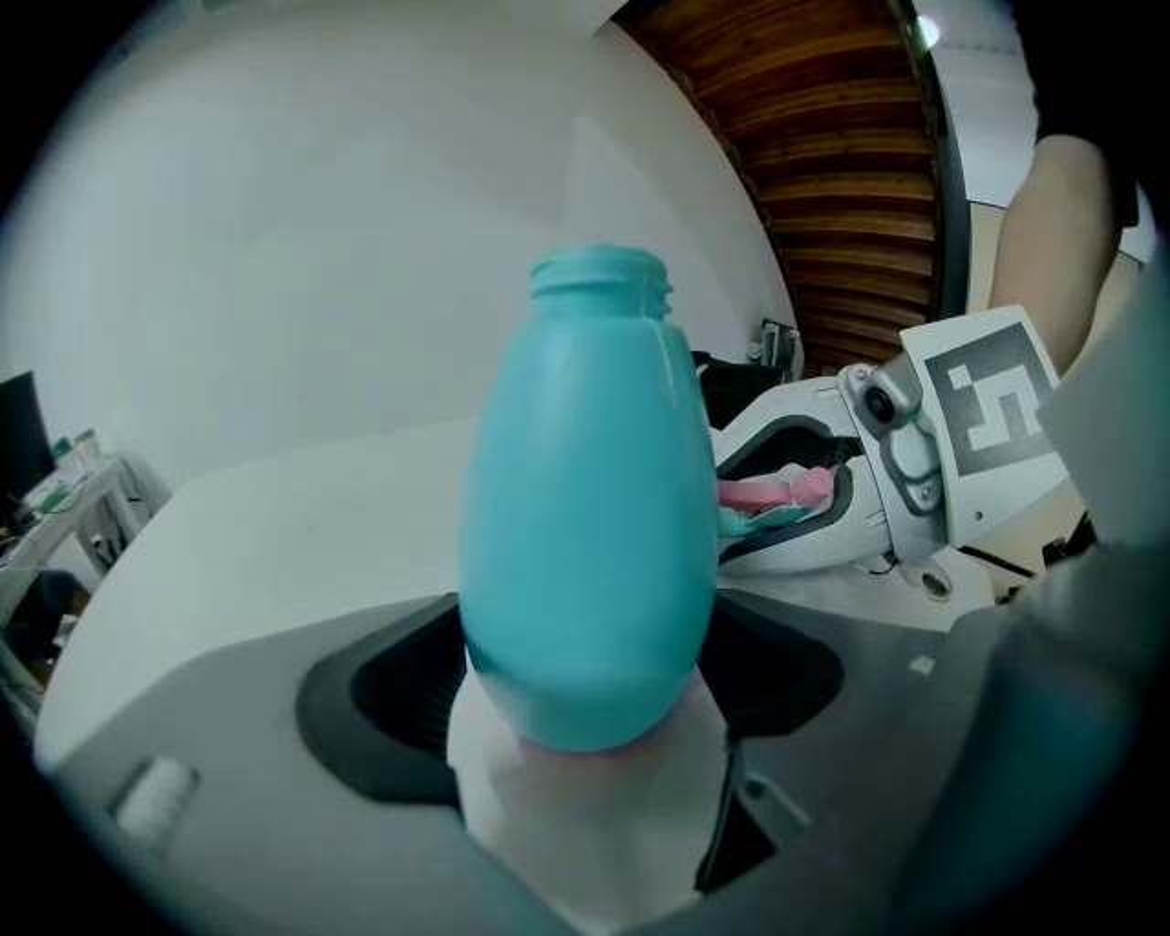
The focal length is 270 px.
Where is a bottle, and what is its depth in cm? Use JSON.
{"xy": [591, 518], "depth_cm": 6.3}
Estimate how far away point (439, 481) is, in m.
0.260
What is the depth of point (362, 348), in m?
0.731
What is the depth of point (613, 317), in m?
0.062
